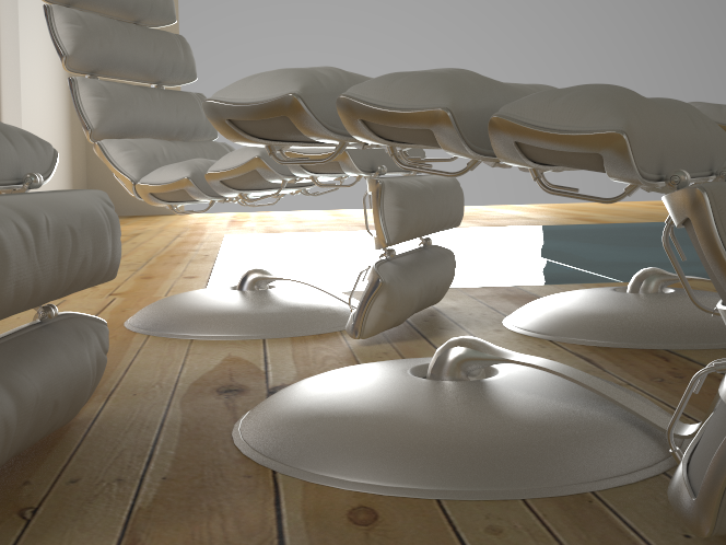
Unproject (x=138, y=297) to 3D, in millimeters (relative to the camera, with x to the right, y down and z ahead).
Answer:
(-584, 64, 2504)

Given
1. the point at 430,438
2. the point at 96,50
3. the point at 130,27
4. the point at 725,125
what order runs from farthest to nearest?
1. the point at 130,27
2. the point at 96,50
3. the point at 725,125
4. the point at 430,438

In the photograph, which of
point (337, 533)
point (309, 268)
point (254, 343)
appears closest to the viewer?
point (337, 533)

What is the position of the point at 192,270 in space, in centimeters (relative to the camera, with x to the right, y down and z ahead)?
(-55, -1, 314)

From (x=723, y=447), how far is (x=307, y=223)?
4965mm

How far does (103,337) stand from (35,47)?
4811mm

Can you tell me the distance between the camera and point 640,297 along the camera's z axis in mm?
1874

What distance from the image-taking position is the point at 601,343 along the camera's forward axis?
1.73 metres

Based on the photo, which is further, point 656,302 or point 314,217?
point 314,217

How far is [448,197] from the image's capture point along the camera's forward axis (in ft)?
6.62

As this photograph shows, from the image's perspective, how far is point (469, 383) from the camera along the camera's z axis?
116 cm

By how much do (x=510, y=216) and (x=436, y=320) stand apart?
411cm

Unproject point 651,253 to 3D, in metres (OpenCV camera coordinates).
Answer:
(0.99, -0.07, 3.42)

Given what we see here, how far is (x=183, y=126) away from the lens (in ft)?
7.23

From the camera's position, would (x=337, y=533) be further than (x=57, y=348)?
No

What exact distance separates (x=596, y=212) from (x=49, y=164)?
5336 mm

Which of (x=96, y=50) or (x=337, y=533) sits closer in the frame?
(x=337, y=533)

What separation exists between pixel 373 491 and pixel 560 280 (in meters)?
1.80

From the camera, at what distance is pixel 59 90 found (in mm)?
6276

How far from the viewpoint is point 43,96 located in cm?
576

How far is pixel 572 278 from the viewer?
108 inches

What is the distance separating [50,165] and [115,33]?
34.0 inches

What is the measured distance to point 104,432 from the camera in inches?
47.5
